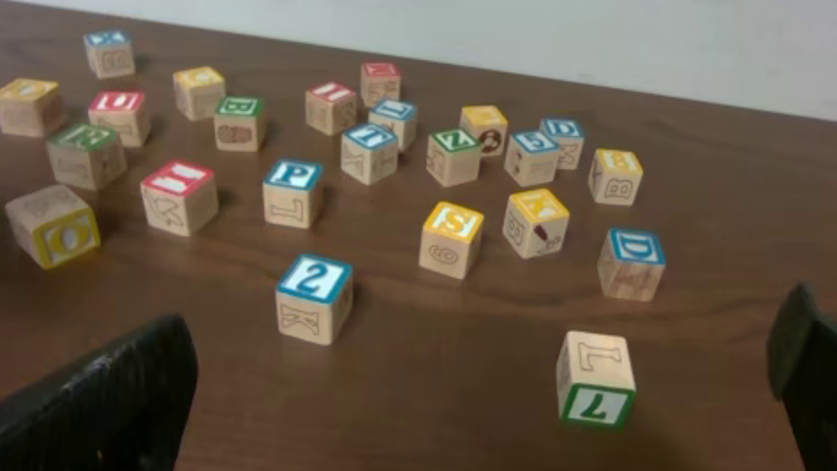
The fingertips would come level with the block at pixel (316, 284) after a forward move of 15.9 cm.
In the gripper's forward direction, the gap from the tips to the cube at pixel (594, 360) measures 13.2 cm.
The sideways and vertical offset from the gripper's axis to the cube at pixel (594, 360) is 5.4 cm to the right and 12.7 cm down.
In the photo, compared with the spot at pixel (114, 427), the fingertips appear higher.
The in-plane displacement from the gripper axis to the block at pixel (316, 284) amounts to 8.1 cm to the left and 10.5 cm down.
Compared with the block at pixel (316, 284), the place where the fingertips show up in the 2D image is lower.
